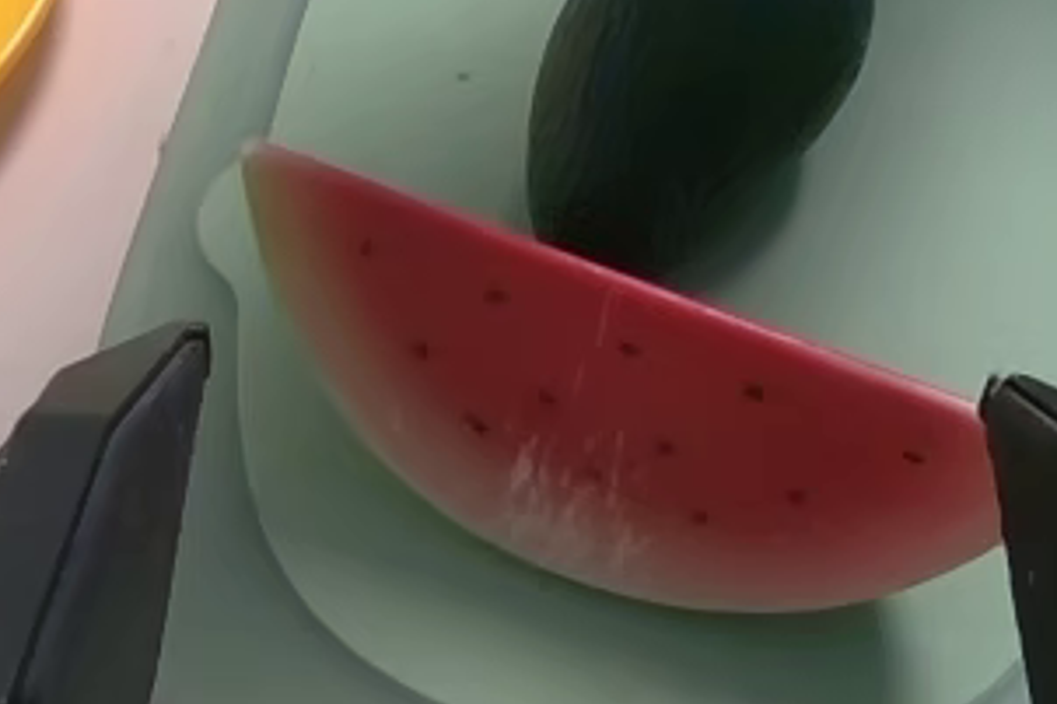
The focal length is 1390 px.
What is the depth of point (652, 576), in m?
0.223
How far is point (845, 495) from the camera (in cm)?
20.0
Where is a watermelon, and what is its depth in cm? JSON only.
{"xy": [589, 439], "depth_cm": 21.1}
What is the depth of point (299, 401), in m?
0.264
